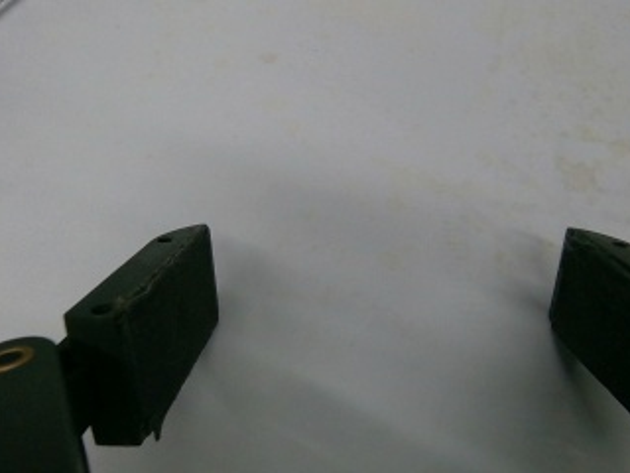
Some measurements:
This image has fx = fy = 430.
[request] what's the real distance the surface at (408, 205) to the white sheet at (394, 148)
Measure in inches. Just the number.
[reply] 0.8
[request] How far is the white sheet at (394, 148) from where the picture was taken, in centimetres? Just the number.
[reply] 12.9
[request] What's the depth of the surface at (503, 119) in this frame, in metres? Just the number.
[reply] 0.133
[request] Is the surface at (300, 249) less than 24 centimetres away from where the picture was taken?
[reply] yep
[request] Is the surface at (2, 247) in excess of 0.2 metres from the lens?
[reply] nope
